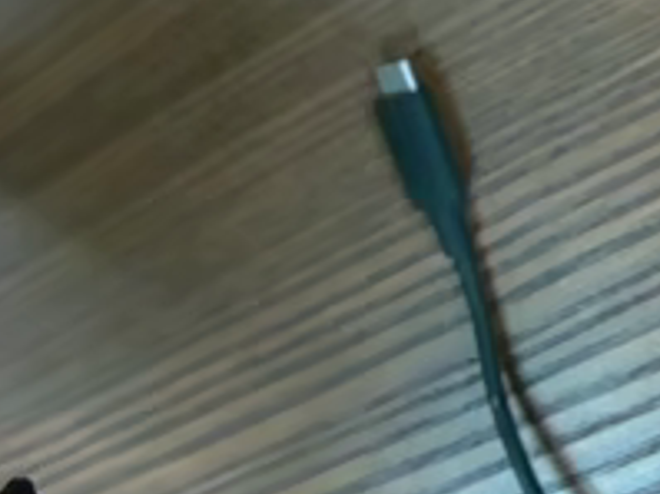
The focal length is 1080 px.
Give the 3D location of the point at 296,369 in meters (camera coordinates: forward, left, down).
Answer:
(0.248, 0.006, 0.027)

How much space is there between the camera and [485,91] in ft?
0.67

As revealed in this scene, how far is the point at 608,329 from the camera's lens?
0.701 feet

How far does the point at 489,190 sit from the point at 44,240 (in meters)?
0.11

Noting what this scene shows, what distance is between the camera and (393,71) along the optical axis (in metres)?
0.21

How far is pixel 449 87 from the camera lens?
0.21 m

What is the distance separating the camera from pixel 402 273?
227mm

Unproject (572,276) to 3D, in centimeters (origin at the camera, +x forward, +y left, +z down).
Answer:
(21.2, -4.8, 0.6)

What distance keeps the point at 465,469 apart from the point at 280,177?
0.08 meters

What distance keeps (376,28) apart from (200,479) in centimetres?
12.3

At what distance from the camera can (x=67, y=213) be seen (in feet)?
0.84

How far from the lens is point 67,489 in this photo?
29.2 centimetres

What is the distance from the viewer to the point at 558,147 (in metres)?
0.20

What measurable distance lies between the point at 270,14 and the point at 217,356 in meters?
0.08

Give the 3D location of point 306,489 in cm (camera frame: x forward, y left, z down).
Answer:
(26.2, 0.4, 5.6)

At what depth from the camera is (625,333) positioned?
0.696 ft
